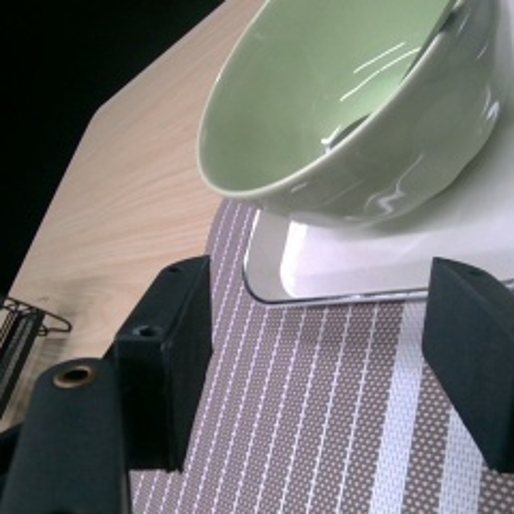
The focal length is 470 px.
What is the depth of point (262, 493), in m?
0.180
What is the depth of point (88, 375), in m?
0.066
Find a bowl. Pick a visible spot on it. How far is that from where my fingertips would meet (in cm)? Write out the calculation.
Where the fingertips would meet: pixel (310, 284), depth ≈ 11.2 cm
Bowl: pixel (358, 97), depth ≈ 21.3 cm
Forward = object depth - fingertip depth = 21.3 - 11.2 = 10.1 cm
Right of the fingertips ≈ 3.0 cm
Down from the fingertips ≈ -7.9 cm
Distance = sqrt(forward^2 + right^2 + down^2) = sqrt(10.1^2 + 3.0^2 + (-7.9)^2) = 13.2 cm
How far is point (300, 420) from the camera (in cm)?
18.2
